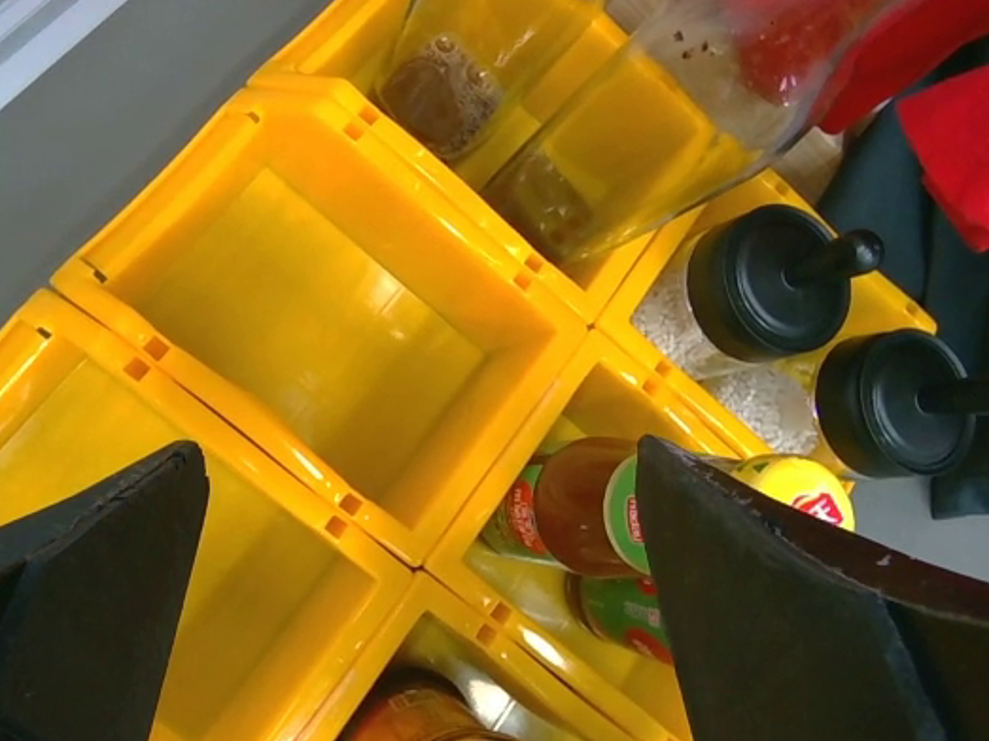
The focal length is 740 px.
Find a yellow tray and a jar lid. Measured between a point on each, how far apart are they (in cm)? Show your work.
Yellow tray: pixel (59, 403), depth ≈ 31.4 cm
Jar lid: pixel (876, 426), depth ≈ 29.4 cm
Difference in the image plane ≈ 33.7 cm
Depth difference = 31.4 - 29.4 = 2.0 cm
Distance = √(difference in the image plane² + depth difference²) = √(33.7² + 2.0²) = 33.8 cm
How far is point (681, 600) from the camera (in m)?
0.122
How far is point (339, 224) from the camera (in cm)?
35.2
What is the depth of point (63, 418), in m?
0.314
